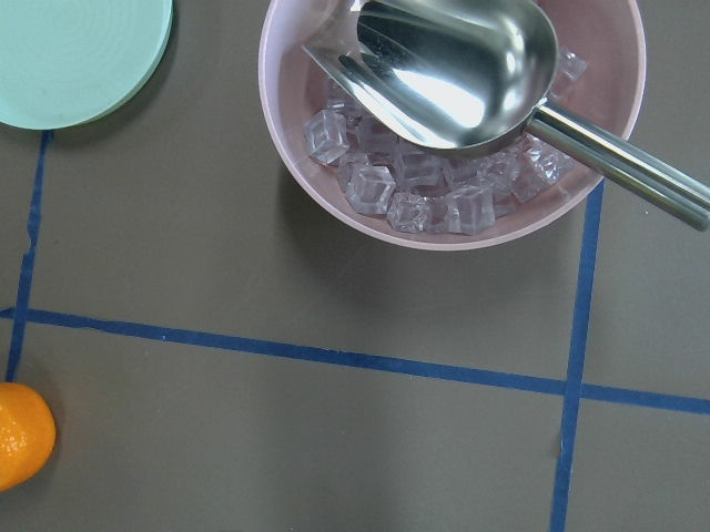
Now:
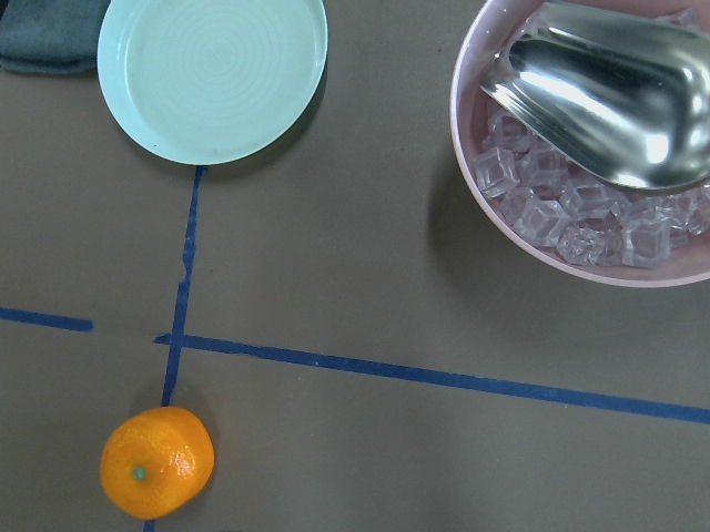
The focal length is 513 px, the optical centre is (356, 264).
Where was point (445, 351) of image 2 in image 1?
[294, 324]
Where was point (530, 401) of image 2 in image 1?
[377, 373]
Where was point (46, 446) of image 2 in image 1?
out of view
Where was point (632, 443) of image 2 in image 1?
[475, 414]
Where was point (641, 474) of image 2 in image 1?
[483, 445]
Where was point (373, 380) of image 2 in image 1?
[221, 354]
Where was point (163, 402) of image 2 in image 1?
[7, 379]
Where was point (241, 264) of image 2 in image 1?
[88, 234]
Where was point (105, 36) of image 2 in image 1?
out of view
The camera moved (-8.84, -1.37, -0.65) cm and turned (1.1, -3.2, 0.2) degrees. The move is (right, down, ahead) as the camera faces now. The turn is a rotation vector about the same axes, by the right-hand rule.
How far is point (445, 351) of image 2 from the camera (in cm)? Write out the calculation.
Same point in image 1: (294, 324)
Lens distortion: small
Without the rotation = (294, 324) rotated by (-1.1, 3.2, -0.2) degrees = (323, 334)
Parallax in x = 323 - 445 = -122 px
Pixels from centre = 323 - 356 = -33 px
Depth = (focal length * move right - pixels from centre * move ahead) / parallax = (513 * (-8.84) - (-33) * (-0.65)) / (-122) = (-4534.92 - 21.45) / (-122) = -4556.37 / (-122) = 37.3 cm
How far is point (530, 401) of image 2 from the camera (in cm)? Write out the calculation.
Same point in image 1: (377, 373)
Lens distortion: small
Without the rotation = (377, 373) rotated by (-1.1, 3.2, -0.2) degrees = (406, 384)
Parallax in x = 406 - 530 = -124 px
Pixels from centre = 406 - 356 = 50 px
Depth = (focal length * move right - pixels from centre * move ahead) / parallax = (513 * (-8.84) - 50 * (-0.65)) / (-124) = (-4534.92 - (-32.5)) / (-124) = -4502.42 / (-124) = 36.3 cm
